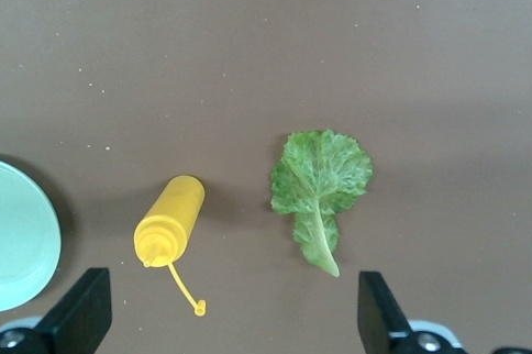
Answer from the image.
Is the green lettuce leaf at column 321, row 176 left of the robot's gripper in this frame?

no

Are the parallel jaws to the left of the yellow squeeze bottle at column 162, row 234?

no

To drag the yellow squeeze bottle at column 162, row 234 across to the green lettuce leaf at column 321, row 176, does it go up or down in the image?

up

